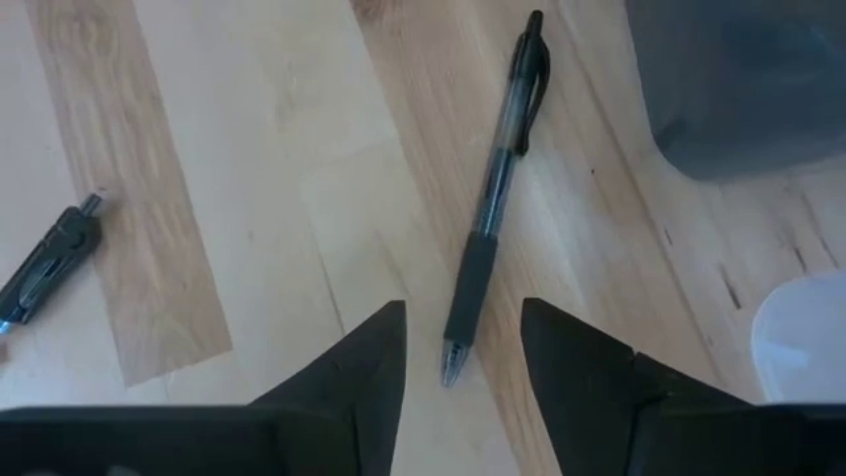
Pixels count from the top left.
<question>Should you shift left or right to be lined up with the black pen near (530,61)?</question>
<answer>Right.</answer>
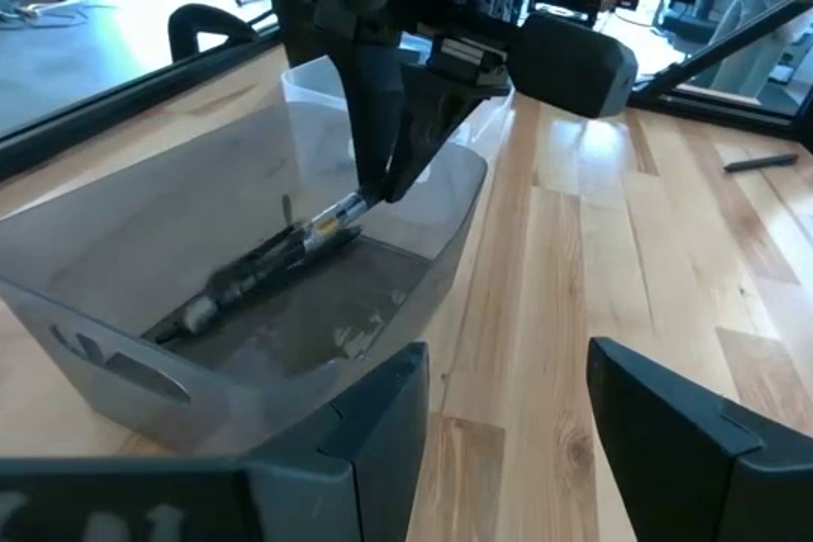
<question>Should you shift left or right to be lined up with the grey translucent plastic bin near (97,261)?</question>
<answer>Left.</answer>
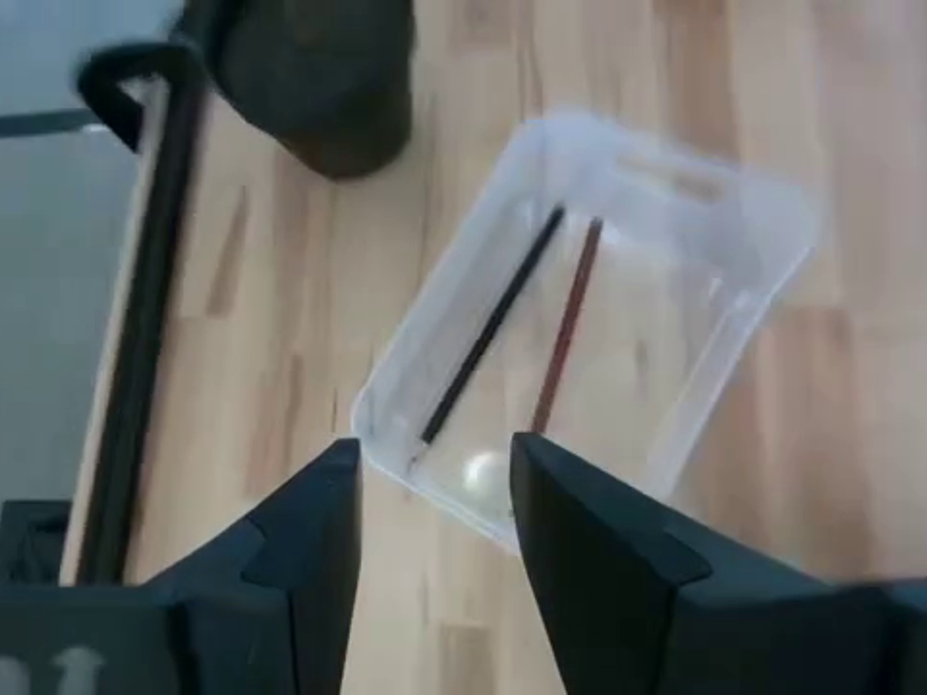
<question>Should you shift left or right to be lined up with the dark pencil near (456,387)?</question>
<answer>Right.</answer>
